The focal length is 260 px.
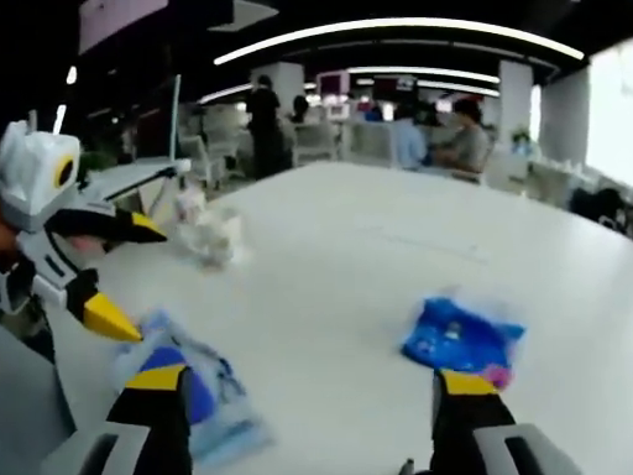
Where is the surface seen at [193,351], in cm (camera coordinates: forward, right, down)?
(25.2, -13.9, 12.7)

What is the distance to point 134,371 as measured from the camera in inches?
8.71

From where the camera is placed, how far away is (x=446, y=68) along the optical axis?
13.374ft

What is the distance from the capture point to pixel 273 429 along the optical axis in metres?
0.181

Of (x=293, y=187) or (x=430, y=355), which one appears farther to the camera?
(x=293, y=187)

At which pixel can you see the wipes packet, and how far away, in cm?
(203, 395), 20.1 cm

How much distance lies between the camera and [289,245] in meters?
0.482

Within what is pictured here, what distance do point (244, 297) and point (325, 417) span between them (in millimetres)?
207

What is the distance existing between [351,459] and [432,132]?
8.096 ft

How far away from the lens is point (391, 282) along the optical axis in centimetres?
36.7

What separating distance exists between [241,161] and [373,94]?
2.124 meters

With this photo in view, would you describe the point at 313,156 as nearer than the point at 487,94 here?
Yes

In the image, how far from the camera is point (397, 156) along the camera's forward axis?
1.962m

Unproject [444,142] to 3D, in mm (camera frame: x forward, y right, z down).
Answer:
(2021, 1129, -852)

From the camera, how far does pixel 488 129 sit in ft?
13.718

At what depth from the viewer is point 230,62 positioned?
14.931 ft

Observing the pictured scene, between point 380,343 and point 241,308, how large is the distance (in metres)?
0.182
